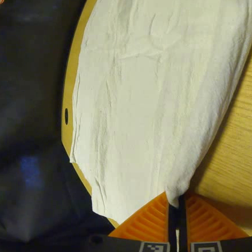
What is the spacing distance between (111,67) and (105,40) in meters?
0.071

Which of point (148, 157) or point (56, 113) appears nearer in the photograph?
point (148, 157)

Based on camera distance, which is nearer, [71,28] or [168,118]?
[168,118]

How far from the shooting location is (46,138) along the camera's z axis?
641mm

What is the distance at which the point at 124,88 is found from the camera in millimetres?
204

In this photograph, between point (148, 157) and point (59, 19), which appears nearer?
point (148, 157)

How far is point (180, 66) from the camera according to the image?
12.8cm

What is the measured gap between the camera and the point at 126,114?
0.203m

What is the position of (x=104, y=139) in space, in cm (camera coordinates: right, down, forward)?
(-3.1, 2.2, 25.8)

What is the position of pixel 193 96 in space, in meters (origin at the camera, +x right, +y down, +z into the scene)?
(0.046, -0.023, 0.119)

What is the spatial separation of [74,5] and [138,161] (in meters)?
0.669

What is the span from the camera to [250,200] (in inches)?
3.45

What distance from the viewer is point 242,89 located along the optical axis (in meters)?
0.089

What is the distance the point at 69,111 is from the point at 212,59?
488mm

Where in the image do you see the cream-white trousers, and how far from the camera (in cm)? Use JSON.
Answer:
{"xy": [163, 55], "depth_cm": 14.5}

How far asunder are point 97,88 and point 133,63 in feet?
0.350

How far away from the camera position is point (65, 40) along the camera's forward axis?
0.572 m

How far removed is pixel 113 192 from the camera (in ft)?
0.827
